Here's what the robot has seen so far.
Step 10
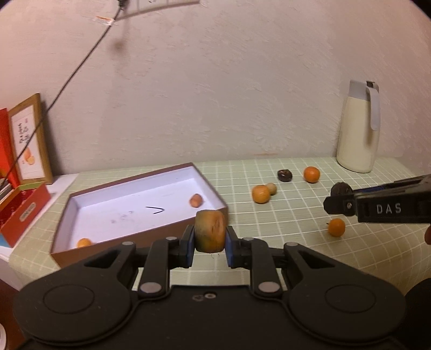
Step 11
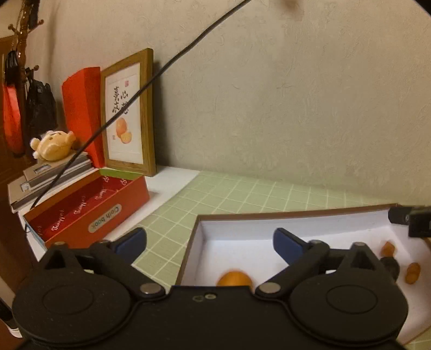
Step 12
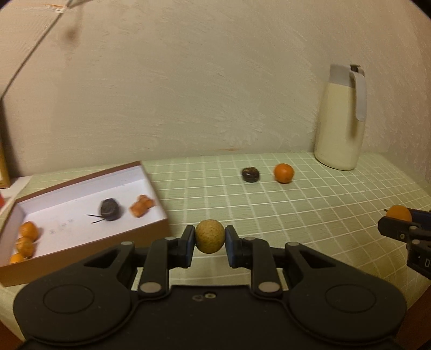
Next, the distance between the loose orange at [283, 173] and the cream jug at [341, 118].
A straight line from the loose orange at [283, 173] to the cream jug at [341, 118] would be 21.1 cm long.
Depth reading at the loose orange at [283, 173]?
The depth of the loose orange at [283, 173] is 38.8 cm.
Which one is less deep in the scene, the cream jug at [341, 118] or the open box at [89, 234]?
Of the cream jug at [341, 118] and the open box at [89, 234], the shallower in depth is the open box.
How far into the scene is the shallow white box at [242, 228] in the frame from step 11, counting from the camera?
From where the picture was taken, the shallow white box at [242, 228] in the frame from step 11 is about 27.1 cm away.
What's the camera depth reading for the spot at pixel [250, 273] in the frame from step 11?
The image puts the spot at pixel [250, 273] in the frame from step 11 at a depth of 22.3 cm.
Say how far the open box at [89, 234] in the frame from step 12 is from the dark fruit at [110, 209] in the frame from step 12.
The distance from the open box at [89, 234] in the frame from step 12 to the dark fruit at [110, 209] in the frame from step 12 is 5.8 cm.
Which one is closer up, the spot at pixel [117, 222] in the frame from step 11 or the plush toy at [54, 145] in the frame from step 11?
Comparing the spot at pixel [117, 222] in the frame from step 11 with the plush toy at [54, 145] in the frame from step 11, the nearer to the camera is the spot at pixel [117, 222] in the frame from step 11.
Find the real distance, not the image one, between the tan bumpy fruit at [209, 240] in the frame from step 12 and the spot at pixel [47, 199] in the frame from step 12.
The vector from the tan bumpy fruit at [209, 240] in the frame from step 12 to the spot at pixel [47, 199] in the frame from step 12 has a length of 41.0 cm.
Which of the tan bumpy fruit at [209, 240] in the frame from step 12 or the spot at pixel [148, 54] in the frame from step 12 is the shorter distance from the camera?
Between the tan bumpy fruit at [209, 240] in the frame from step 12 and the spot at pixel [148, 54] in the frame from step 12, the one closer to the camera is the tan bumpy fruit at [209, 240] in the frame from step 12.
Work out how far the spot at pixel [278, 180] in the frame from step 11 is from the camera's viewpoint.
The distance from the camera to the spot at pixel [278, 180] in the frame from step 11 is 45.9 cm.
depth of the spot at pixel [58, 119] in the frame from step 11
The spot at pixel [58, 119] in the frame from step 11 has a depth from the camera of 91.7 cm.
